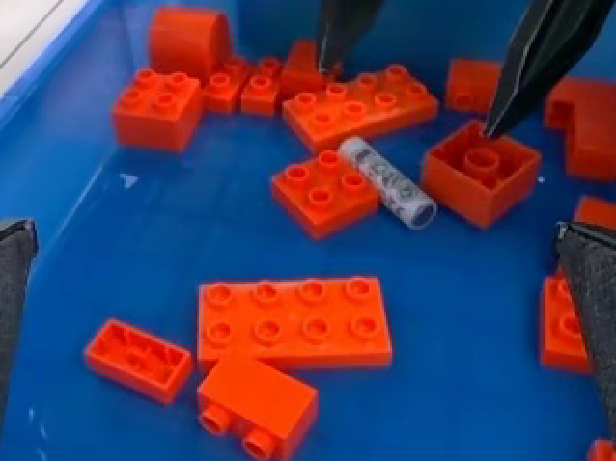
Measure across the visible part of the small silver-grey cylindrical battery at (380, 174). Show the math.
Physical span ≈ 4.7 cm
Edges: (346, 140), (429, 223)
Apparent span = √((429 - 346)² + (223 - 140)²) = 117 px
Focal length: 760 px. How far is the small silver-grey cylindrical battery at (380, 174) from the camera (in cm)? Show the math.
Depth = focal length × physical span / apparent span = 760 × 4.7 / 117 = 30.5 cm
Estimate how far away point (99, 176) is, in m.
0.315
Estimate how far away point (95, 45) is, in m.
0.306
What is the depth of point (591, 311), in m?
0.093
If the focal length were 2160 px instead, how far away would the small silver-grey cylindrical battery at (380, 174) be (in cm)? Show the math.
Depth = focal length × physical span / apparent span = 2160 × 4.7 / 117 = 86.8 cm
